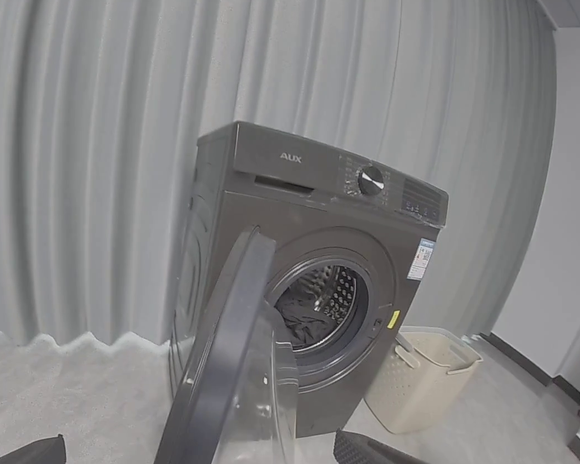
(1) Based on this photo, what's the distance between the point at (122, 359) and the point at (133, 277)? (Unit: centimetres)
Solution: 33 centimetres
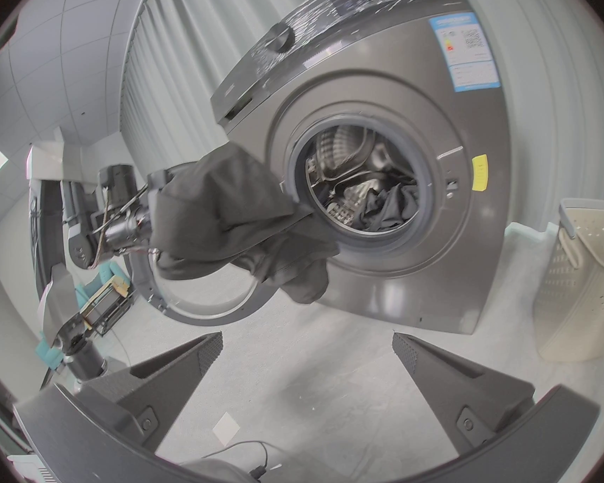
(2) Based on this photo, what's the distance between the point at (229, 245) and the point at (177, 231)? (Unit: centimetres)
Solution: 4 centimetres
